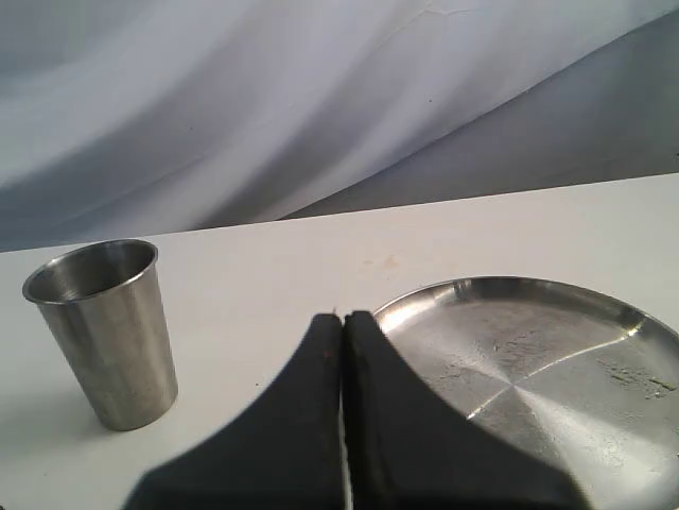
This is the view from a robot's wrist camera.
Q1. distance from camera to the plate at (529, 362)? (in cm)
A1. From the viewpoint of this photo, the plate at (529, 362) is 38.3 centimetres away.

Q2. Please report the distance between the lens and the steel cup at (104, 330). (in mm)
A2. The distance from the camera to the steel cup at (104, 330) is 326 millimetres.

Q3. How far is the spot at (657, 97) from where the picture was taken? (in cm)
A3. Seen from the camera, the spot at (657, 97) lies at a depth of 90.3 centimetres.

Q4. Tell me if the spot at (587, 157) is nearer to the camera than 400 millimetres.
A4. No.

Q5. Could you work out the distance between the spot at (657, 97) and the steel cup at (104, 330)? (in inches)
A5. The segment joining the spot at (657, 97) and the steel cup at (104, 330) has a length of 37.3 inches.

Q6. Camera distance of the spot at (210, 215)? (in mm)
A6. Seen from the camera, the spot at (210, 215) lies at a depth of 913 millimetres.

